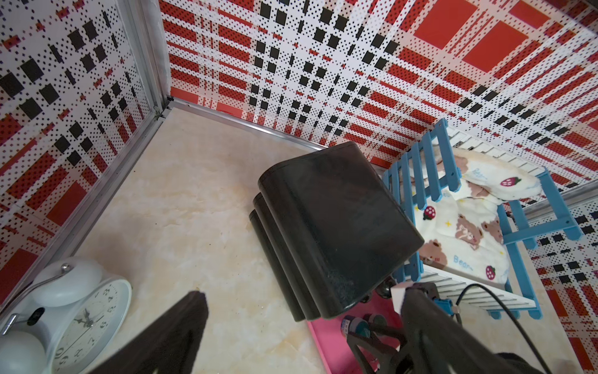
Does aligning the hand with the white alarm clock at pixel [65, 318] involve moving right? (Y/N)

N

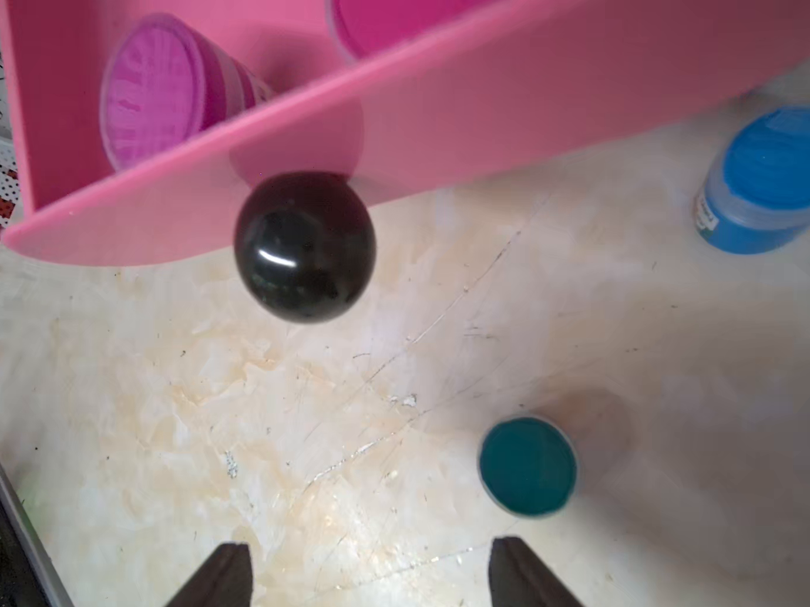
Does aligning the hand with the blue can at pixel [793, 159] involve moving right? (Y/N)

Y

